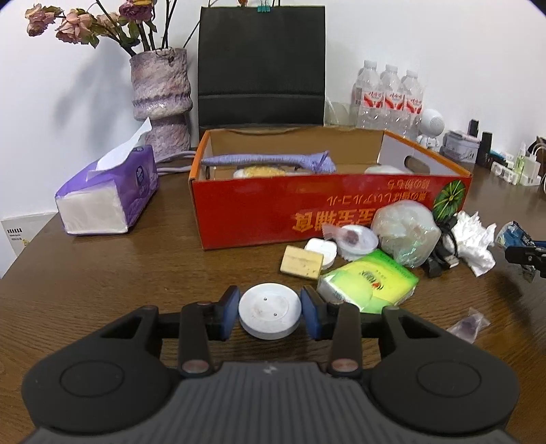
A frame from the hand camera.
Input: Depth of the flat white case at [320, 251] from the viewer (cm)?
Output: Around 22.0 centimeters.
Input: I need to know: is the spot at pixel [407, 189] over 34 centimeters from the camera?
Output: No.
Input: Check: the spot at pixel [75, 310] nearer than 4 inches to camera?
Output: No.
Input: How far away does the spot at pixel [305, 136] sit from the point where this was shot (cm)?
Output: Somewhere near 41.9 centimeters.
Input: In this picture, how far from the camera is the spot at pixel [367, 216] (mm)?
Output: Close to 247 millimeters.
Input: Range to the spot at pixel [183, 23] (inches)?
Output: That's 17.0 inches.
